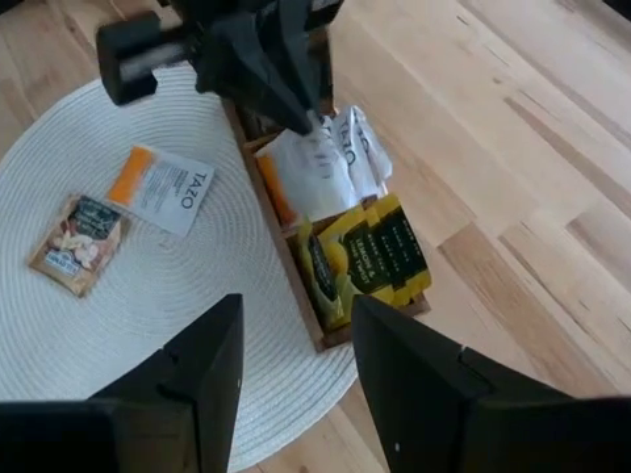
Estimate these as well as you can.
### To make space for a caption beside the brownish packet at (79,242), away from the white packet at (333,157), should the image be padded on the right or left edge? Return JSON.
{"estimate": "left"}

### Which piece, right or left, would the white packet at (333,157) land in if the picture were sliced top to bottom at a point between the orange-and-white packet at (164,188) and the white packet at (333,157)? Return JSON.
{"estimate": "right"}

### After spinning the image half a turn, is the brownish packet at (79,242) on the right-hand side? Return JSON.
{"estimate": "yes"}

